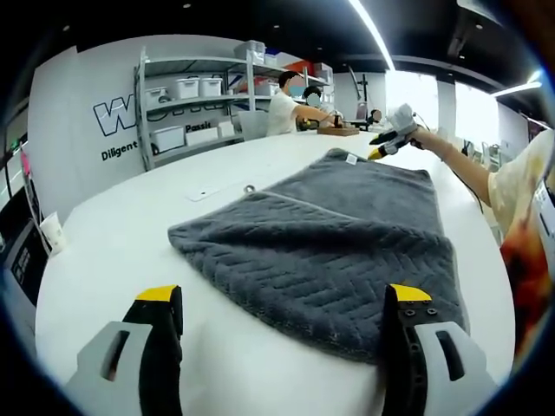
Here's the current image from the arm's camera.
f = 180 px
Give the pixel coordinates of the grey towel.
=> (329, 238)
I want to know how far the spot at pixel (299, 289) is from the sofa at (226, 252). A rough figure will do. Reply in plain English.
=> This photo doesn't show any sofa.
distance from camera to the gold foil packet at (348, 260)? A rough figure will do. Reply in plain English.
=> I can't spot any gold foil packet.
